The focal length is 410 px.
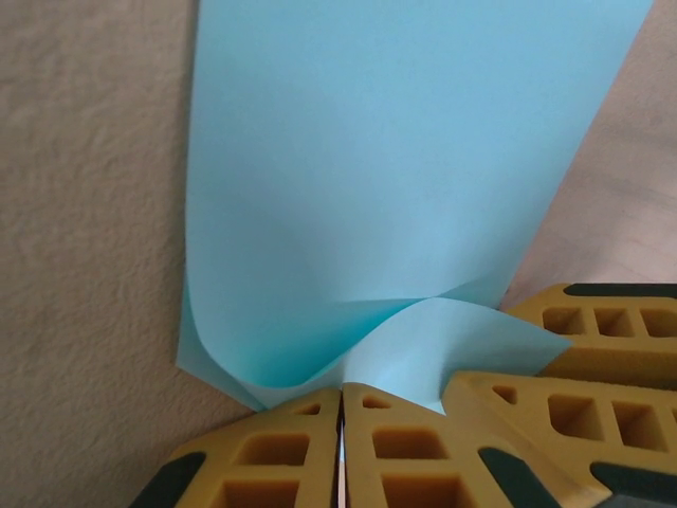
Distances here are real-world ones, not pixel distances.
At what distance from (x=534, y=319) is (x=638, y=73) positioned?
7.2cm

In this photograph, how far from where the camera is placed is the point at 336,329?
82 millimetres

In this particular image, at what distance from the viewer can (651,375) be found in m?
0.104

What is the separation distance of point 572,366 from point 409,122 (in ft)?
0.277

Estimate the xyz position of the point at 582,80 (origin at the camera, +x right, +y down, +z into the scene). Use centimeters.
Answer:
(5.7, -3.9, 9.4)

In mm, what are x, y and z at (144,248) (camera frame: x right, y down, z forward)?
(-23, 0, 50)

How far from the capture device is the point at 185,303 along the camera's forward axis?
58 millimetres

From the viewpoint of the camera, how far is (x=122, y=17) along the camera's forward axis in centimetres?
3.8

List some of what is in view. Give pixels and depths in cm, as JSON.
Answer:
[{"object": "paper", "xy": [401, 159], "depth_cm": 7.1}]

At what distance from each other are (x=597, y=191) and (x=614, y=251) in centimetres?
6.2

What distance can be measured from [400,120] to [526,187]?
0.052m

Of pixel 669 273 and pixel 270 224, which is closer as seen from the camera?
pixel 270 224

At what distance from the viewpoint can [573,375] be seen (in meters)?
0.111

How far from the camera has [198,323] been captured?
0.061 m

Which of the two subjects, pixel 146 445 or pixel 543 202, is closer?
pixel 146 445

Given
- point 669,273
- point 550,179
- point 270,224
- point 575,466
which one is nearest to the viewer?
point 270,224

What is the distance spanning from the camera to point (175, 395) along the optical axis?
0.212 feet

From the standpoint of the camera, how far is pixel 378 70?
5.9 cm
